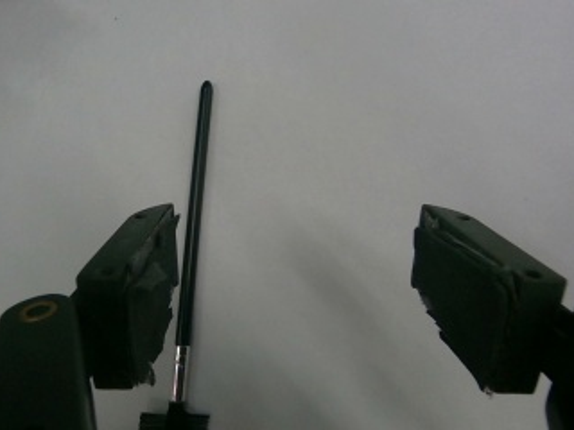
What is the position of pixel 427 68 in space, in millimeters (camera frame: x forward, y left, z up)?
(178, -62, 65)

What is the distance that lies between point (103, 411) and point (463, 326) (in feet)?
0.447

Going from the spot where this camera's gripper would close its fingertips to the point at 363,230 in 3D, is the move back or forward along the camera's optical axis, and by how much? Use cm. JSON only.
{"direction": "forward", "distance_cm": 4.8}

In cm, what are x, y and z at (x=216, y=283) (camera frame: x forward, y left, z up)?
(15.7, 2.9, -2.8)

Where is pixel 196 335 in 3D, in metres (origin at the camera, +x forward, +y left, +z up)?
(0.153, 0.036, -0.048)

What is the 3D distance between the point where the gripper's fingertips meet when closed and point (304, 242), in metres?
0.048

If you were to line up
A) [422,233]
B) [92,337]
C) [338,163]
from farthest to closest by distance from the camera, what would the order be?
1. [338,163]
2. [422,233]
3. [92,337]

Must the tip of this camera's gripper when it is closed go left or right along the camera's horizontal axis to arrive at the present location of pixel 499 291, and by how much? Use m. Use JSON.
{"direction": "right", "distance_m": 0.037}

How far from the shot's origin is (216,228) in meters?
0.163

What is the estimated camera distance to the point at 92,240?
162 millimetres

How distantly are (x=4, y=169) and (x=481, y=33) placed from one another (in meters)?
0.227

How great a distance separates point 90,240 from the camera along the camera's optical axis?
6.39 inches

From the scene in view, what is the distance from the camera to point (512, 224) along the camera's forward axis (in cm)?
16.0

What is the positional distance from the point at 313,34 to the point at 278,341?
139 mm

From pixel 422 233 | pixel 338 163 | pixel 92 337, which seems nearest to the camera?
pixel 92 337

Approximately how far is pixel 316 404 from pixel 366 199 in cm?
8.2

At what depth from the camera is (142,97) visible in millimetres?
178

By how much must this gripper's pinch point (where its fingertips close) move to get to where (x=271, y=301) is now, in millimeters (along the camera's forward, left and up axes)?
(42, 7, -28)

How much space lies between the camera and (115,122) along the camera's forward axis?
176mm

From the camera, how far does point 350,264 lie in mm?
158

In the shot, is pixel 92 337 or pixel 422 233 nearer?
pixel 92 337

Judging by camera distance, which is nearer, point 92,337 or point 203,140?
point 92,337

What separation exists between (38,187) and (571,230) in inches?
8.80

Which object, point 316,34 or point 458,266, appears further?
point 316,34

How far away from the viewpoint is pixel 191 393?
0.148m

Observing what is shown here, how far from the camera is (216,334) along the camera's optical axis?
153 millimetres

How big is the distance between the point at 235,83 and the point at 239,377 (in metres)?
0.127
